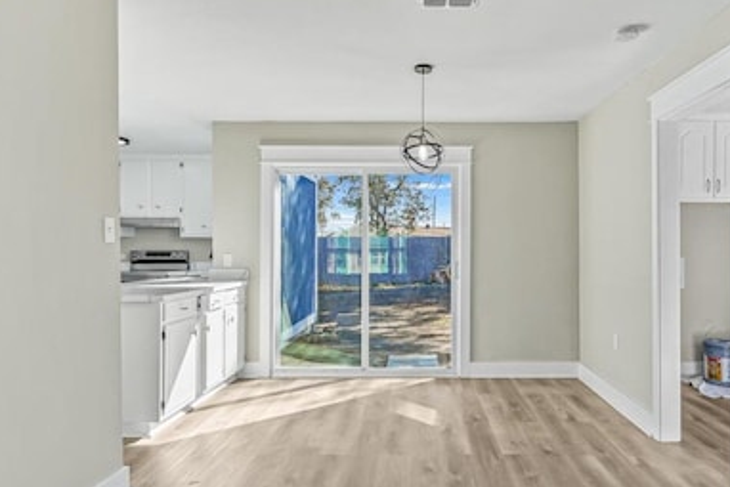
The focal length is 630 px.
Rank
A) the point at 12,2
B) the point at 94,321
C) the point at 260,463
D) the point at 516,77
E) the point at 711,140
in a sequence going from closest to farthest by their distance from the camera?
the point at 12,2 < the point at 94,321 < the point at 260,463 < the point at 516,77 < the point at 711,140

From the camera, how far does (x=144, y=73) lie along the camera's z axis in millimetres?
4541

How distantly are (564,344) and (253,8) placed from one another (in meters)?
4.17

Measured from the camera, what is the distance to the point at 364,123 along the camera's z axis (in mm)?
6031

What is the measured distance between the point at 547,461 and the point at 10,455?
262cm

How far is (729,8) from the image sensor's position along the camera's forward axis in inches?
120

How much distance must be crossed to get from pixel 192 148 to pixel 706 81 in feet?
18.6

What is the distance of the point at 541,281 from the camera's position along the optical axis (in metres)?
5.92

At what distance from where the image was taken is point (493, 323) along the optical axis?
5955 mm

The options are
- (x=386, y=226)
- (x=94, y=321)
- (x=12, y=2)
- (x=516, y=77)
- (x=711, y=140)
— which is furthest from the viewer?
(x=386, y=226)

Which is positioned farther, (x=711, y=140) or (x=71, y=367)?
(x=711, y=140)

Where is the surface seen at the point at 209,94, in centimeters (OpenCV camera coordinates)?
(-118, -114, 511)

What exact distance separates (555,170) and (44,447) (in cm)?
476

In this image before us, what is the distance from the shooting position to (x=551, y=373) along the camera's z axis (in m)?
5.86

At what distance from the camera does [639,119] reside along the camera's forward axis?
428 cm

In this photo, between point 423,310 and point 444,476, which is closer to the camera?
point 444,476

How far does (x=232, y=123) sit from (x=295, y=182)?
787 millimetres

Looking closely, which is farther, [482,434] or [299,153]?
[299,153]

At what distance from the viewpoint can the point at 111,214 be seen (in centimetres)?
321

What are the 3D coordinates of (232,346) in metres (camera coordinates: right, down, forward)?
(-1.15, 0.91, 5.69)

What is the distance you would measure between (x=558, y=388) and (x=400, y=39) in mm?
3345

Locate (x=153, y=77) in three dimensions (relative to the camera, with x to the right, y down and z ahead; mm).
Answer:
(-1445, -1147, 4636)

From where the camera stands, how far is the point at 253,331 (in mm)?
6089
